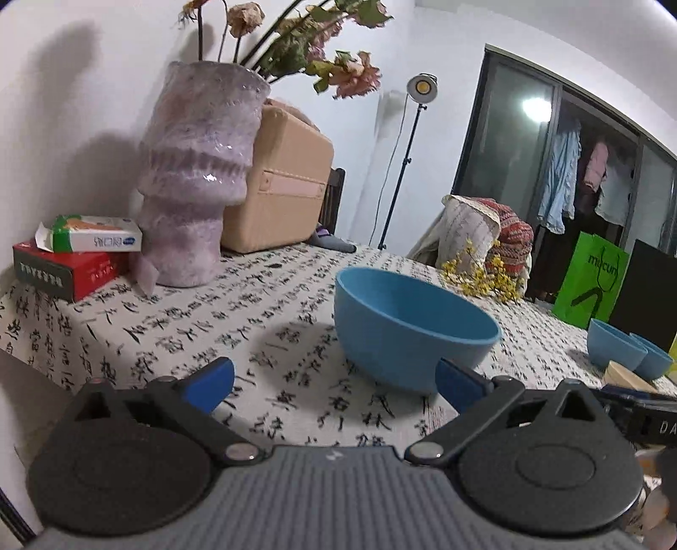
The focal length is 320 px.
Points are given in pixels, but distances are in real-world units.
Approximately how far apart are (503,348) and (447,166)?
1.92 metres

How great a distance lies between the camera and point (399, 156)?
2007 millimetres

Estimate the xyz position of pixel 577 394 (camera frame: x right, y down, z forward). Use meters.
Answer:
(0.077, 0.036, 0.075)

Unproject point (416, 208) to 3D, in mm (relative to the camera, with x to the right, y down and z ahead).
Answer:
(553, -506, 2096)

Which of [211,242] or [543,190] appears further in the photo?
[543,190]

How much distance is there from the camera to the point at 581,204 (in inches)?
96.80

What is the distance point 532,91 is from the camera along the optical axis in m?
1.83

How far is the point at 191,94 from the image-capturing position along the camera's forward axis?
0.25m

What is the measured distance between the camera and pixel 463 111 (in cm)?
191.6

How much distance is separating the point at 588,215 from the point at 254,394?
369.7 cm

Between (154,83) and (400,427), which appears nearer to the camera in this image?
(400,427)

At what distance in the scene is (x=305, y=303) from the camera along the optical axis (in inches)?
15.29

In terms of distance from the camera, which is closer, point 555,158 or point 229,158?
point 229,158

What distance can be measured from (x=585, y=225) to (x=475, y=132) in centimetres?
179.1

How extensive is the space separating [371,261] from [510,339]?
0.38 m

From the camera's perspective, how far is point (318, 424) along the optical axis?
19.5 cm

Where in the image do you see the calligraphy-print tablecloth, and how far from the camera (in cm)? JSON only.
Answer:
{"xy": [271, 305], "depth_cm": 35.6}

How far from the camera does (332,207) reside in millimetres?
1391

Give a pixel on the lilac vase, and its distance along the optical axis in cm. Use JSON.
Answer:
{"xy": [196, 178], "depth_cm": 27.9}
